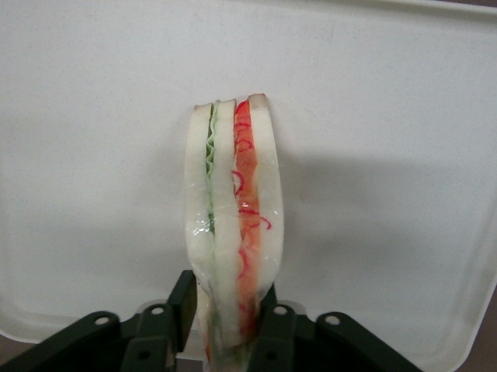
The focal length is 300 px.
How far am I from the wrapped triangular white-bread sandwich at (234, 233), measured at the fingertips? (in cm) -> ~4.5 centimetres
